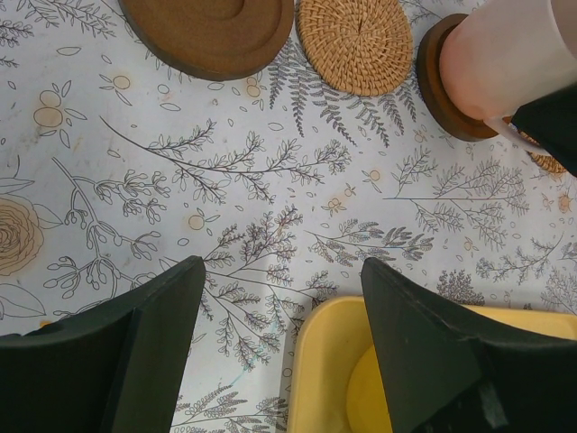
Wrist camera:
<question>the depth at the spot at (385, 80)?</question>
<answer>approx. 10.4in</answer>
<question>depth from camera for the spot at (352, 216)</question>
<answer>approx. 9.8in</answer>
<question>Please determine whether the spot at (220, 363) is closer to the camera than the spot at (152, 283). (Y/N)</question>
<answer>N</answer>
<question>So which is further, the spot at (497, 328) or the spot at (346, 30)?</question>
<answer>the spot at (346, 30)</answer>
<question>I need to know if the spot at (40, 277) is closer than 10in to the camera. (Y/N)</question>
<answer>Y</answer>
